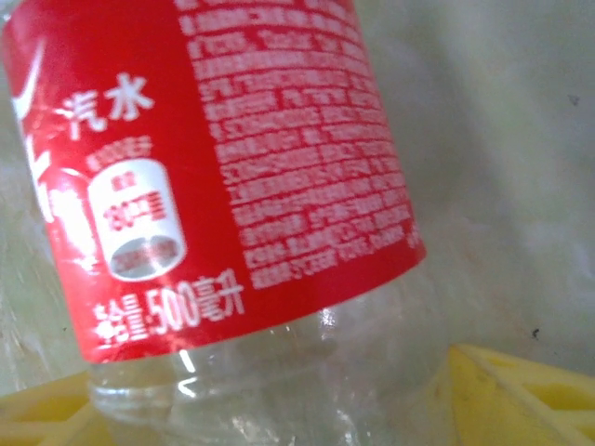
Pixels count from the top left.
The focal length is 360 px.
1. If you stretched a string from the point at 54,324 straight to the red-labelled bottle near 215,167, how long would it be? Use a full sentence.
A straight line from the point at 54,324 to the red-labelled bottle near 215,167 would be 105 mm long.
2. Please report the distance between the lens and the point at 429,187. Use a full sentence.
The z-distance from the camera to the point at 429,187 is 95 mm.
3. Assess if the point at 363,22 is at a larger distance from the camera than the red-labelled bottle near 215,167. (yes/no)
yes
4. Quick one: depth of the point at 54,324? Use a full sentence.
In camera coordinates, the point at 54,324 has a depth of 112 mm.
5. I need to know which of the point at 408,98 and the point at 67,74 is farther from the camera. Use a full sentence.
Seen from the camera, of the point at 408,98 and the point at 67,74 the further one is the point at 408,98.
6. Looking at this photo, is the point at 530,258 farther from the camera than the point at 72,65? (yes/no)
yes
7. Please estimate how far the point at 363,22 lies from the point at 67,74. Use a full sentence.
A string stretched from the point at 363,22 to the point at 67,74 would measure 79 mm.
